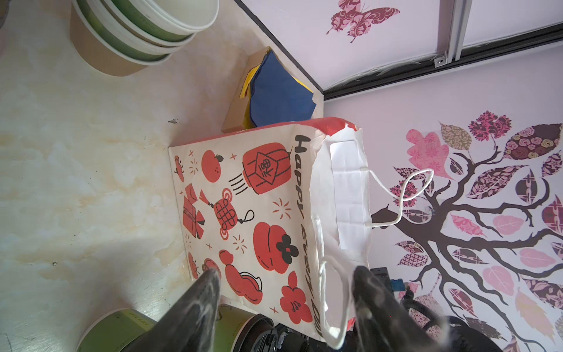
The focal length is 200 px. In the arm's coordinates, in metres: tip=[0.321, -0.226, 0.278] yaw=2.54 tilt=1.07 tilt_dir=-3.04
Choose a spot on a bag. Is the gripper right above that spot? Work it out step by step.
Bag: pixel (272, 186)
Going straight down, the gripper lands at: (108, 230)
Error right in the image ≈ 0.077 m
Error up in the image ≈ 0.048 m
Image right, in the arm's axes = (cos(yaw), sin(yaw)) = (cos(2.54), sin(2.54)) = (-0.824, 0.566)
Image up, in the arm's axes = (-sin(yaw), cos(yaw)) = (-0.566, -0.824)
Move = error right * image right + error up * image up = 0.077 * (-0.824, 0.566) + 0.048 * (-0.566, -0.824) = (-0.091, 0.004) m
Target = tip + move = (0.321, -0.226) + (-0.091, 0.004) = (0.230, -0.222) m
Distance to move = sqrt((-0.091)^2 + 0.004^2) = 0.091 m
Lined up (within 0.02 m)? 0.091 >= 0.02, so no
